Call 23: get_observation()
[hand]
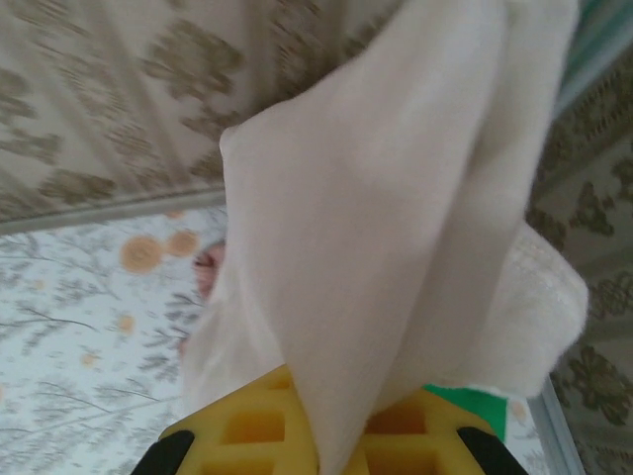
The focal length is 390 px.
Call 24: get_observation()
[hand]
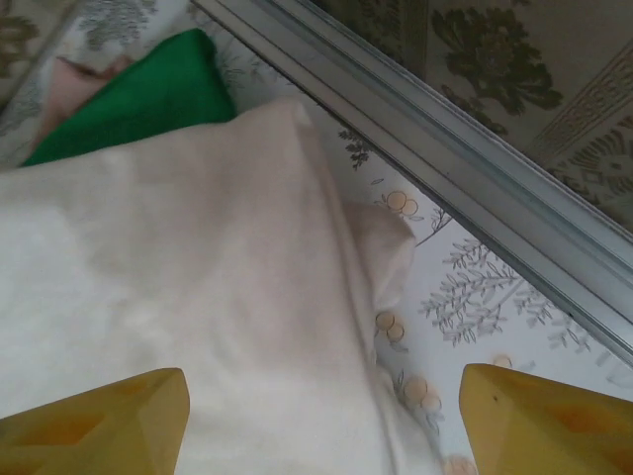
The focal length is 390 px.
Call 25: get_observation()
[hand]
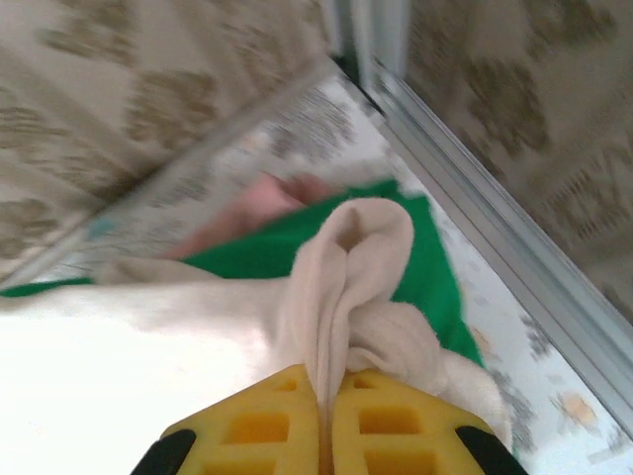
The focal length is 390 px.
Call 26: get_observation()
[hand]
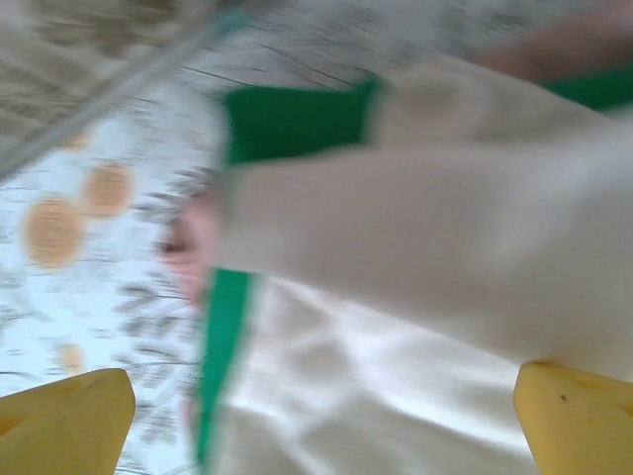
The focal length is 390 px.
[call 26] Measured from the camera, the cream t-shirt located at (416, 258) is 105 mm away.
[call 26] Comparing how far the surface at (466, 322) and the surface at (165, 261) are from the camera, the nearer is the surface at (466, 322).
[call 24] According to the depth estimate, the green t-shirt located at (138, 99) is 184 mm from the camera.
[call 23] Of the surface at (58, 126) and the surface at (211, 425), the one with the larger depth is the surface at (58, 126).
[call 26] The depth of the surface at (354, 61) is 168 mm.
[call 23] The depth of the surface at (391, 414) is 71 mm.
